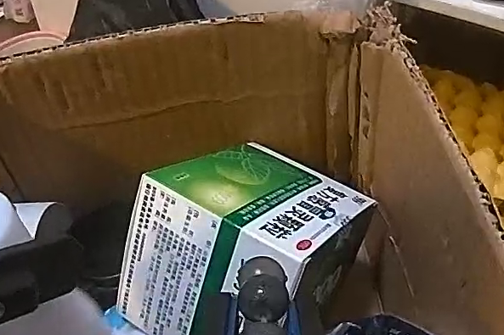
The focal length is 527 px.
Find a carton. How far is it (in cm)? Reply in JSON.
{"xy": [211, 242], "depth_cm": 19.9}
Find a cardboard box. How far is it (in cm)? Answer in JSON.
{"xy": [466, 214], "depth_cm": 16.3}
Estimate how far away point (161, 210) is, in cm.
20.9
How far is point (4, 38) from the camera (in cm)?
105.6
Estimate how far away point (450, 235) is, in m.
0.18
